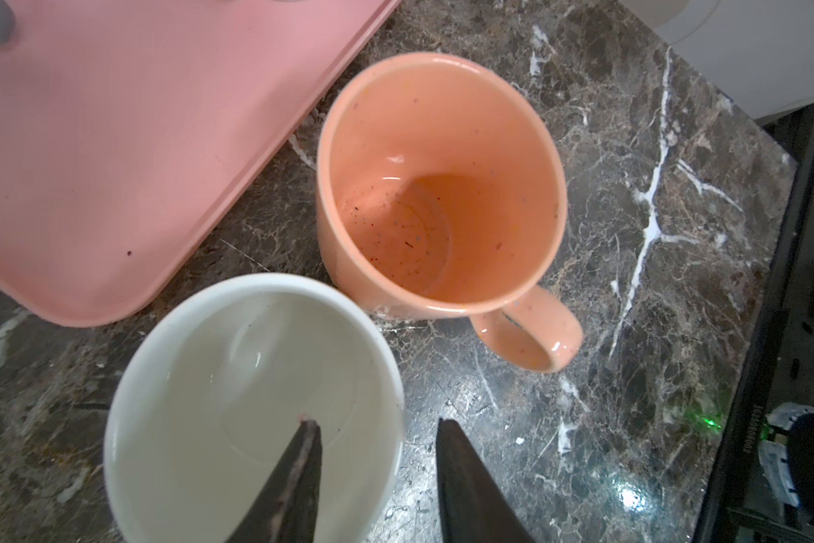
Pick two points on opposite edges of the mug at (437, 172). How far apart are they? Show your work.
True size: about 8.8 cm
Edge pixels: (424, 53), (453, 317)
Size in the image = sqrt((453 - 424)^2 + (317 - 53)^2) = 266 px
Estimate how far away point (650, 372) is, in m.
0.221
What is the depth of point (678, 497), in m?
0.208
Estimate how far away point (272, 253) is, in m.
0.184
